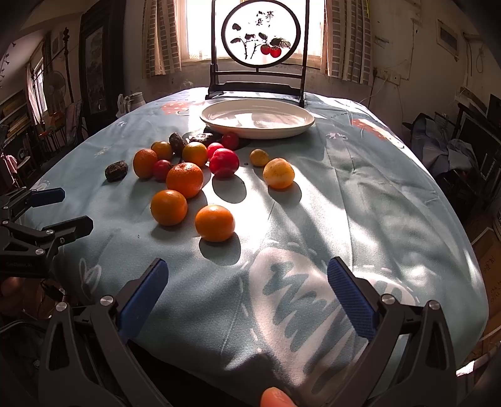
In this image, which is closer: the empty white plate at (257, 118) or the dark stand at (260, 56)? -> the empty white plate
Looking at the yellow fruit at (279, 173), how wide is it, in centimeters? -> 3.8 centimeters
Give the depth of the yellow fruit at (279, 173) relative to the camera. Answer in centimeters. -> 22.4 centimeters
